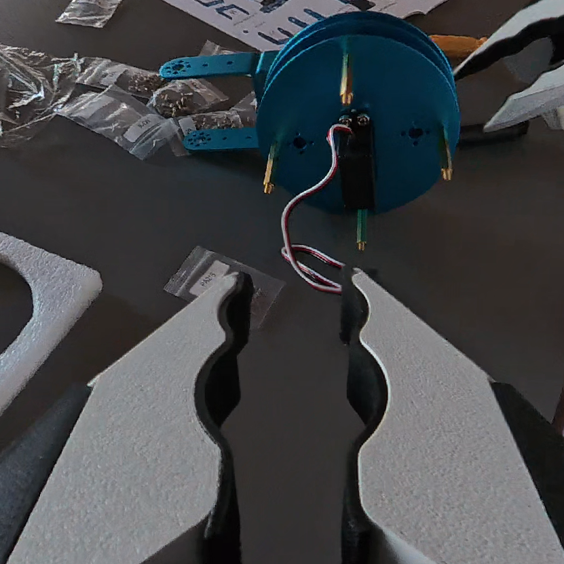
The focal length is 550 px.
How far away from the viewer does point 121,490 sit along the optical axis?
0.245 feet

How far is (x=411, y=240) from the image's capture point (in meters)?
0.373

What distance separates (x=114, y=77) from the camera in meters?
0.452

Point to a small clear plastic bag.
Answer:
(196, 276)

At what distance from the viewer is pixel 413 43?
315mm

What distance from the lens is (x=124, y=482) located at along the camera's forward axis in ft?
0.248

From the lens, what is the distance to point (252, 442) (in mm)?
262

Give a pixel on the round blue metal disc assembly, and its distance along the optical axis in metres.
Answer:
(353, 111), 0.322 metres

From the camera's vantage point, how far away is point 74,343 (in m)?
0.288

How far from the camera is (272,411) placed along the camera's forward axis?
0.275 metres

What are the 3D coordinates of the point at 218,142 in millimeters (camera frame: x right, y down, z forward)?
(-45, -97, 404)
